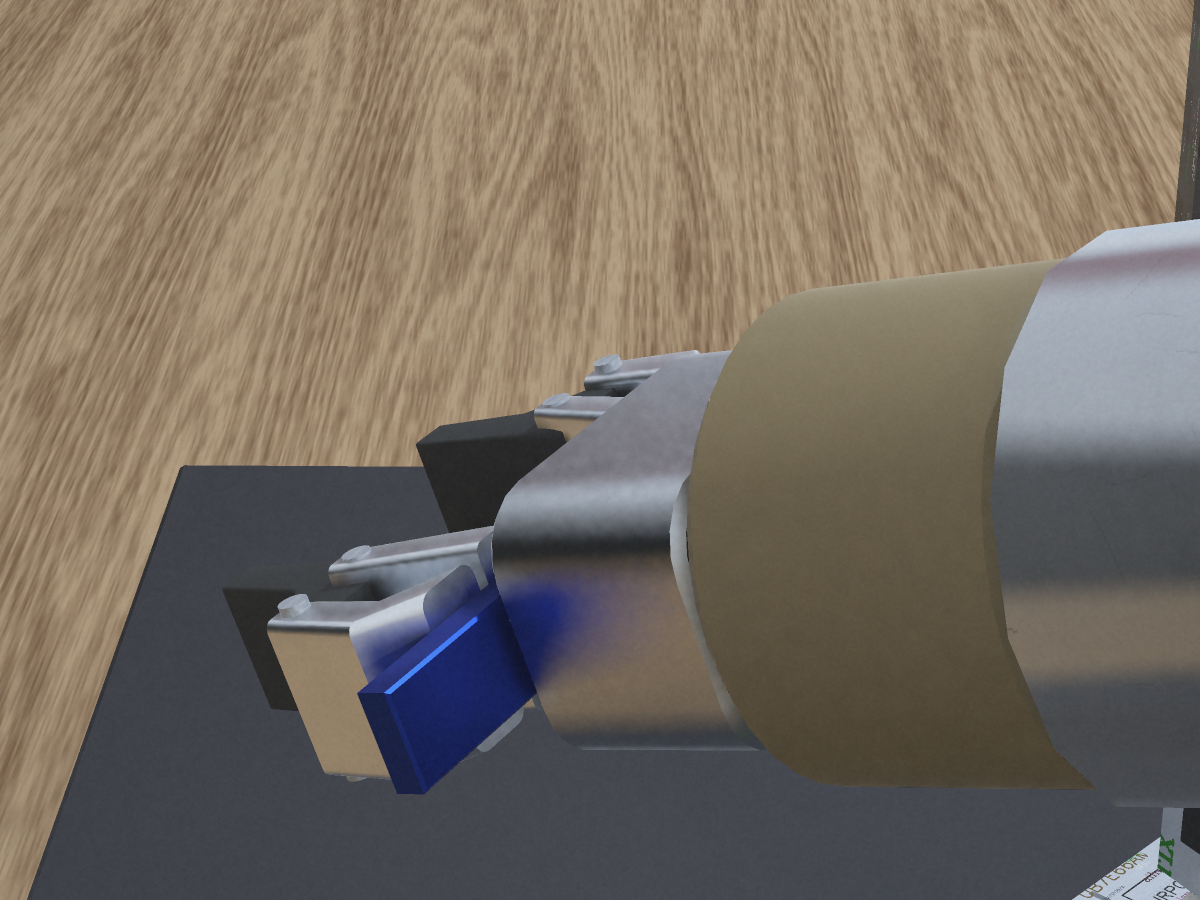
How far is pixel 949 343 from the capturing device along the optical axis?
0.355m

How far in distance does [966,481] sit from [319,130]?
10.135 ft

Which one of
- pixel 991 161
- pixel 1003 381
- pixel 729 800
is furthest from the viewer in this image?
pixel 991 161

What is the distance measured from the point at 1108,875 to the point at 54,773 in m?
1.428

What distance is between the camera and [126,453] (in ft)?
8.371

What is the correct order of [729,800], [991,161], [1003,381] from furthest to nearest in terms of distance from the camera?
[991,161] > [729,800] > [1003,381]

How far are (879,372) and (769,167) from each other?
9.594 ft

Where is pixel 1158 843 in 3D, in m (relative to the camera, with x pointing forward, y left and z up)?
(0.743, -0.147, -0.103)

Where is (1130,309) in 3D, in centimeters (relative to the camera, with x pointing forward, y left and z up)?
(33.8, -6.3, 1.7)

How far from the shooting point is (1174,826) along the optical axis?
631 mm

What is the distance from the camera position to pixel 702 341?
2.789 m

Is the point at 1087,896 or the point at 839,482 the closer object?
the point at 839,482

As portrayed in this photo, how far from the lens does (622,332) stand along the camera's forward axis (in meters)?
2.810

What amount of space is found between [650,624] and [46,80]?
10.826ft

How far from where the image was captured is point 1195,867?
62.8 centimetres

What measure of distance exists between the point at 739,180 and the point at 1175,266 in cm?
289.7

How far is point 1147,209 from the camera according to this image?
10.276 ft

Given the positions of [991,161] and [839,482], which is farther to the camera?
[991,161]

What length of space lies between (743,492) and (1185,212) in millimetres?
1535

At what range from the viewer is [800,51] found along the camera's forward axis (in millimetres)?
3677

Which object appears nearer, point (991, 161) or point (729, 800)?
point (729, 800)

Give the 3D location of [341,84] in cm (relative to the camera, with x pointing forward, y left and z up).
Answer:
(355.0, 32.5, 45.9)

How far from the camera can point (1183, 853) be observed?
0.630 meters
